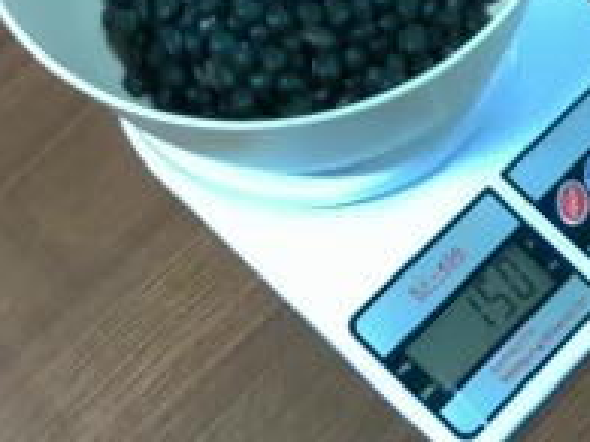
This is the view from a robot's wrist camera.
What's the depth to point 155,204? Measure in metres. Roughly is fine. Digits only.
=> 0.38
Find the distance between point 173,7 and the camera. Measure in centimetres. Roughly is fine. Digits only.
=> 34
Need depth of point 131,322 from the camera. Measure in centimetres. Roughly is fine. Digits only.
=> 36
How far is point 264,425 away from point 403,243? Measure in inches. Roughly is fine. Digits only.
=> 3
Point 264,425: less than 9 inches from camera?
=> No.
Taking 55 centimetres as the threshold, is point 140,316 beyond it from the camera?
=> No.
